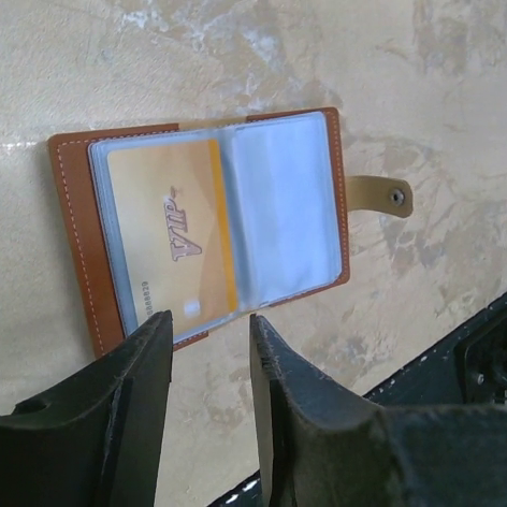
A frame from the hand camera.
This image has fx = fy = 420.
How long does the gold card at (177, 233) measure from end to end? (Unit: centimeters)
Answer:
I'd say 8.4 cm.
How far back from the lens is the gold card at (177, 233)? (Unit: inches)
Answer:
It's roughly 7.4 in from the lens.
